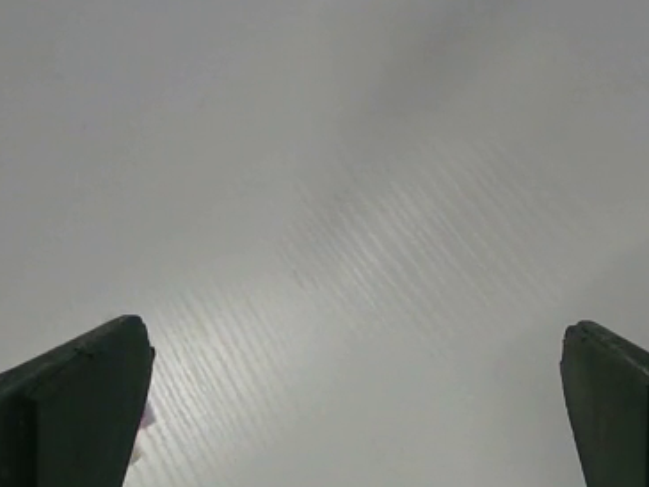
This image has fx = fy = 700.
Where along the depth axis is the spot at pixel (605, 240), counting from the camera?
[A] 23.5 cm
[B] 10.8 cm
A
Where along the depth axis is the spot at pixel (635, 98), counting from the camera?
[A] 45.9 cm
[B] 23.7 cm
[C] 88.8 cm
B
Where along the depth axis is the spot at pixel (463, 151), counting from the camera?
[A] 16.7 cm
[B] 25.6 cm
B
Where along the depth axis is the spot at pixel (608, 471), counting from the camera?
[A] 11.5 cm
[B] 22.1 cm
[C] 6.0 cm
A
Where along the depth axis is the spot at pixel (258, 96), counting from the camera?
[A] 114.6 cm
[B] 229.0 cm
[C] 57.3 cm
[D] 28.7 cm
D
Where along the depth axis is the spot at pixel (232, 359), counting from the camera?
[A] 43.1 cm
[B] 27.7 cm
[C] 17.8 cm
B
